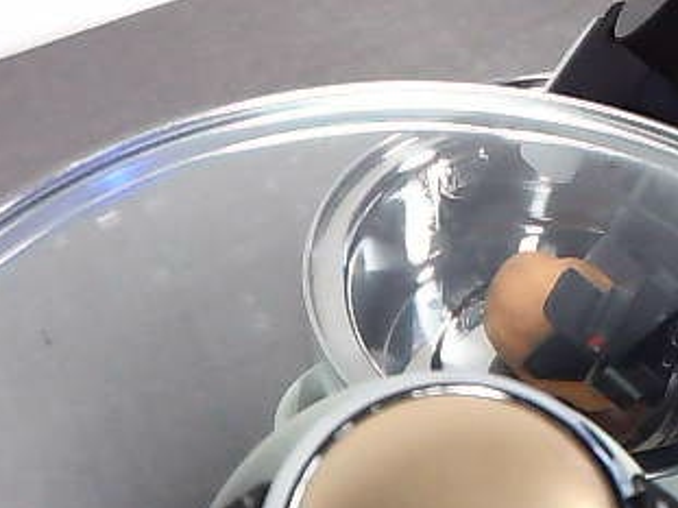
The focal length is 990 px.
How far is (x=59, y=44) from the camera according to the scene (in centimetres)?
81.4

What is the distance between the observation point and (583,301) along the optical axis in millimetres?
221

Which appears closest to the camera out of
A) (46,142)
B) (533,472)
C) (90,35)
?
(533,472)

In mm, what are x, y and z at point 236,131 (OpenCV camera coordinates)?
(-18, -22, 184)

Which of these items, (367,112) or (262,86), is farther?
(262,86)

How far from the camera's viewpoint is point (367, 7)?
78.8 cm

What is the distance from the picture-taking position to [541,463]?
4.22 inches

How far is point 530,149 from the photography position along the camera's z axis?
191 millimetres

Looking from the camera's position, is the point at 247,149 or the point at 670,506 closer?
the point at 670,506

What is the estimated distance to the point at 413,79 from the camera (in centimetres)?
72.7

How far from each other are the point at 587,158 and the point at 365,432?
9.9cm

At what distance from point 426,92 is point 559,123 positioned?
2.6 centimetres

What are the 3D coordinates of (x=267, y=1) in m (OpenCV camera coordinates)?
(-0.055, -0.200, 0.812)

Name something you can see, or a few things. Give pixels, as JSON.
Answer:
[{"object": "glass lid", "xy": [66, 354]}, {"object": "potato", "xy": [524, 304]}, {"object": "steamer", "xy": [393, 223]}]

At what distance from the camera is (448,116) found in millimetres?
188

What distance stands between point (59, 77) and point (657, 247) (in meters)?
0.654

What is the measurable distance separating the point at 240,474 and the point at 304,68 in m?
0.629

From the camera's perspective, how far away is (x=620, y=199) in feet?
0.644
